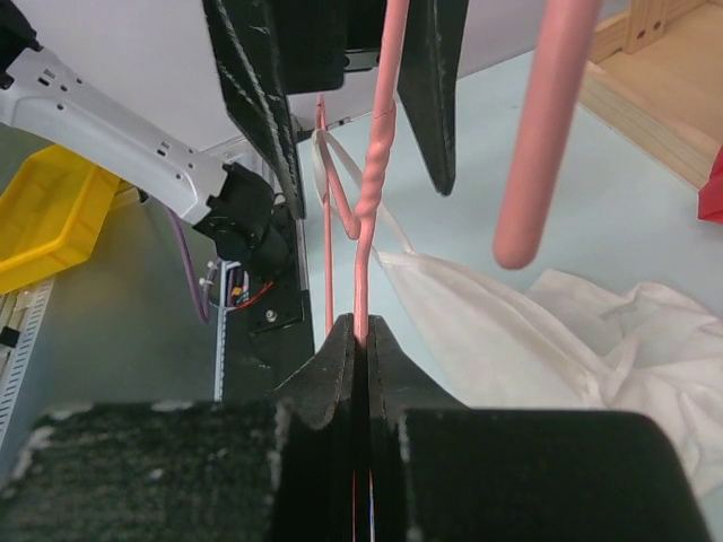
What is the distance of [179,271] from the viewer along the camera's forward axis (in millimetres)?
649

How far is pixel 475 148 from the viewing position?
1.907 feet

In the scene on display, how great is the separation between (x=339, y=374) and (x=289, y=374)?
0.418 meters

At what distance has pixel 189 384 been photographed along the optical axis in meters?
0.535

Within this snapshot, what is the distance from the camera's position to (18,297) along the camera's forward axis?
75.0 centimetres

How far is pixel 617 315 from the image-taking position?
410 millimetres

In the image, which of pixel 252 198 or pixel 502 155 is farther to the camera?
pixel 502 155

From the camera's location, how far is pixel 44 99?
0.366 metres

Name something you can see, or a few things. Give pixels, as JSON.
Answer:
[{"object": "hook", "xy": [542, 136]}]

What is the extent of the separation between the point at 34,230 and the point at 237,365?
1.886ft

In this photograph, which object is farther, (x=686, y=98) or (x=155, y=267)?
(x=155, y=267)

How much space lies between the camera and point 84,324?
0.658 meters

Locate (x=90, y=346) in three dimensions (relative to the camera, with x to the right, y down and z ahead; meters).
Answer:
(-0.396, 0.104, 0.629)

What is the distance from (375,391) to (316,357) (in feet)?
0.081

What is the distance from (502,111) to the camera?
601 mm

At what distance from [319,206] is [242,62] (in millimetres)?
458

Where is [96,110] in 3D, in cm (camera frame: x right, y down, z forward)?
(-24.3, -14.7, 39.2)

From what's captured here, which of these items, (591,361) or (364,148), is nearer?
(591,361)
